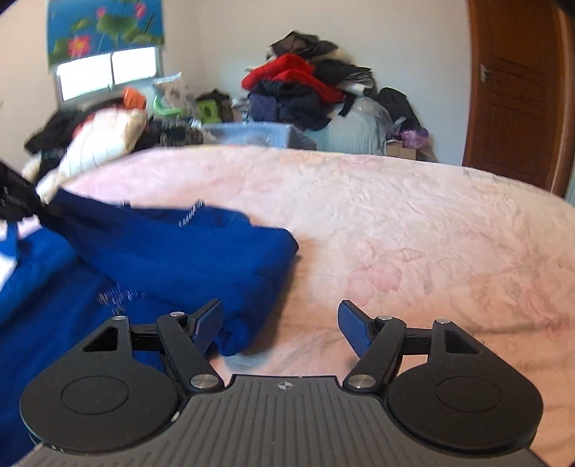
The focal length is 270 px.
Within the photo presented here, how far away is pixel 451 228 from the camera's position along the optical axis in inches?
11.29

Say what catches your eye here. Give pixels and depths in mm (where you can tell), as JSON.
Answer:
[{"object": "brown wooden door", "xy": [514, 90]}, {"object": "pink cover", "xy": [413, 234], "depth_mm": 283}]

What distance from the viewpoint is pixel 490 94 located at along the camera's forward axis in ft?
4.002

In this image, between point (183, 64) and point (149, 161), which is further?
point (183, 64)

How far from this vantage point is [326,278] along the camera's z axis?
234mm

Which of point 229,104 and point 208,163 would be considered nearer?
point 208,163

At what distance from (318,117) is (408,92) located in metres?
0.772

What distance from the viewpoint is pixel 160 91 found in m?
1.797

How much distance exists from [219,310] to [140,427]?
0.079 metres

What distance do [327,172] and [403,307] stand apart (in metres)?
0.298

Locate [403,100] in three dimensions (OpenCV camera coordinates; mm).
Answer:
(808, -964, 1520)

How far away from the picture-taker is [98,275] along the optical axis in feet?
0.813

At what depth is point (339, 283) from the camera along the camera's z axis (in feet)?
0.749

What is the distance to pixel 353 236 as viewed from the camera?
0.284 metres

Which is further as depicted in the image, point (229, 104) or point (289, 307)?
point (229, 104)

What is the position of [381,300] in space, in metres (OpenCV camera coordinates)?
(0.080, 0.049, 0.209)

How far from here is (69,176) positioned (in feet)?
2.144

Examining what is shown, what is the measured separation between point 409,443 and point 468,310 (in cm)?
20.0
